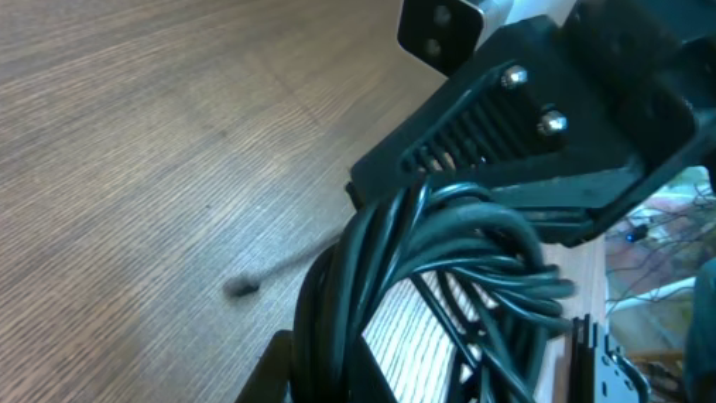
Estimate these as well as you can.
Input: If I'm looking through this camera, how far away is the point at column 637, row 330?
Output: 2041 mm.
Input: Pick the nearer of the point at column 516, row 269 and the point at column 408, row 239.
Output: The point at column 408, row 239.
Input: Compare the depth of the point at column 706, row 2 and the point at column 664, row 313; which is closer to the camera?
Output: The point at column 706, row 2.
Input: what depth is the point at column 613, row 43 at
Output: 145 mm.
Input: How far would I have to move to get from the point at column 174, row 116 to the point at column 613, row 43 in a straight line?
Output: 272 mm.
